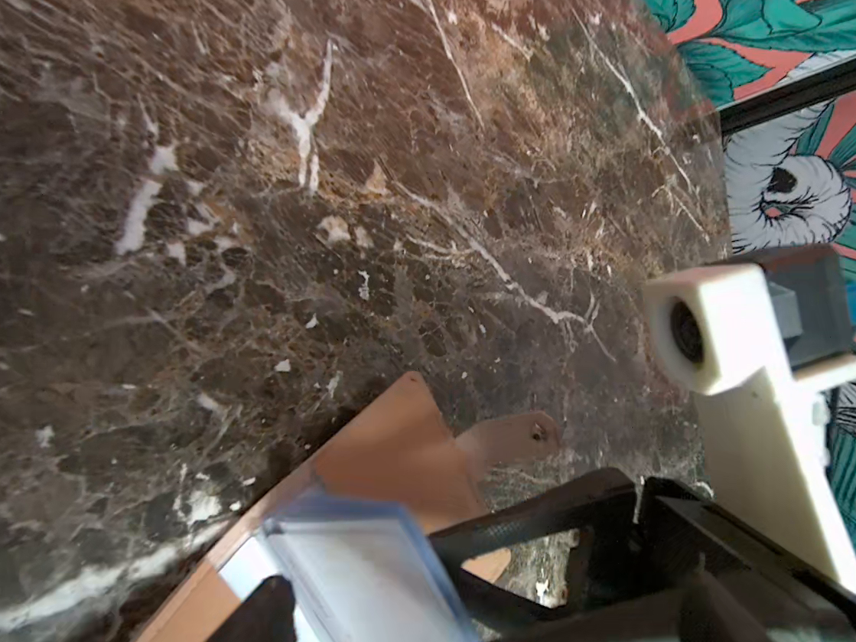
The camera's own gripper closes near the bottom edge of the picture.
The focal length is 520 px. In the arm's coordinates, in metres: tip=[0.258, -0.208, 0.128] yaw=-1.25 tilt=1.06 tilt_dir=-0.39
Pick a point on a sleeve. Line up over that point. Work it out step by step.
Sleeve: pixel (359, 577)
Spot straight below the gripper: (200, 540)
Offset right in the image ≈ 0.033 m
Offset up in the image ≈ -0.010 m
Image right, in the arm's axes = (cos(yaw), sin(yaw)) = (cos(-1.25), sin(-1.25)) = (0.315, -0.949)
Image up, in the arm's axes = (-sin(yaw), cos(yaw)) = (0.949, 0.315)
Move = offset right * image right + offset up * image up = 0.033 * (0.315, -0.949) + (-0.010) * (0.949, 0.315) = (0.001, -0.034) m
New position = tip + move = (0.258, -0.208) + (0.001, -0.034) = (0.259, -0.242) m
Distance to move = sqrt(0.001^2 + (-0.034)^2) = 0.034 m
Lined up before the move (within 0.02 m)? 0.034 >= 0.02, so no
